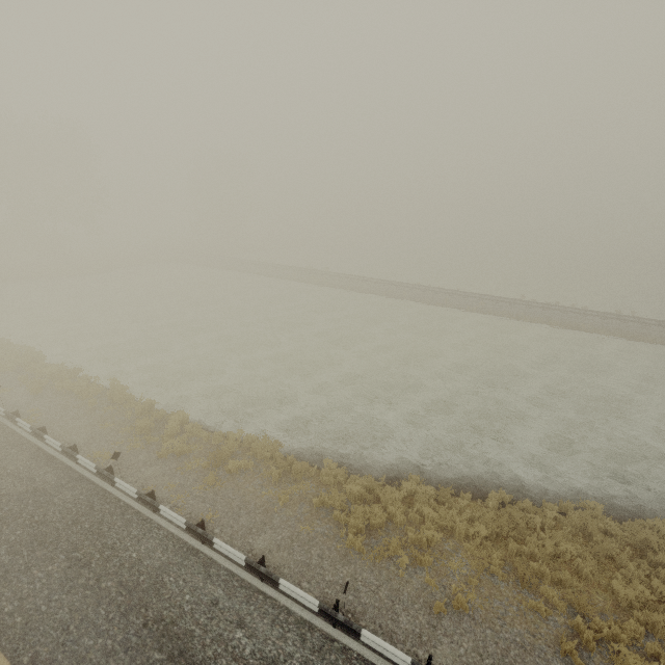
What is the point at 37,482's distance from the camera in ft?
35.1

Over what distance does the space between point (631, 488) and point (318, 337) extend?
61.6ft

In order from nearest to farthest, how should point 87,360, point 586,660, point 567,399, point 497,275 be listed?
1. point 586,660
2. point 567,399
3. point 87,360
4. point 497,275

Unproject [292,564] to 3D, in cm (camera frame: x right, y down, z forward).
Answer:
(-106, 615, 880)

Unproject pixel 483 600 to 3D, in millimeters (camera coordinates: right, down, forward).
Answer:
(3719, 6582, 8180)

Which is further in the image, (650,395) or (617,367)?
(617,367)

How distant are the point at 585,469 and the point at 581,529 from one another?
377 centimetres

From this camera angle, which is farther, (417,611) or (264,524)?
(264,524)

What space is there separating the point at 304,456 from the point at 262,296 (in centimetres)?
2541

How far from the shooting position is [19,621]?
7172 millimetres

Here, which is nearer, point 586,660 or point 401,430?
point 586,660

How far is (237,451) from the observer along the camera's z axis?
1277cm

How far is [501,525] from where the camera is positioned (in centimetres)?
1000

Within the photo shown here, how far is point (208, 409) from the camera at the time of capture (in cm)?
1584

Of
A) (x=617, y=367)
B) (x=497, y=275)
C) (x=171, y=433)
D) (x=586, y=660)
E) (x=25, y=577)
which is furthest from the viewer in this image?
(x=497, y=275)

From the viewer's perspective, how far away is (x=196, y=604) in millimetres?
7668

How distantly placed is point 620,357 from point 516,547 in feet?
69.5

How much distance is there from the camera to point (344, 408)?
16484mm

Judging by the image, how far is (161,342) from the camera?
23.2m

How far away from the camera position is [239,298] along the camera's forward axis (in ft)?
114
